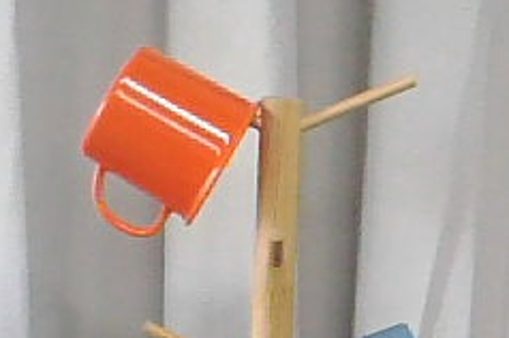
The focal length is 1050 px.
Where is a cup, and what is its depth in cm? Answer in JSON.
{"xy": [170, 125], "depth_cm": 49.7}
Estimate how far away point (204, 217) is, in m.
0.699
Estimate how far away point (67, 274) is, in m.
0.725
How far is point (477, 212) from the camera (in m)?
0.670
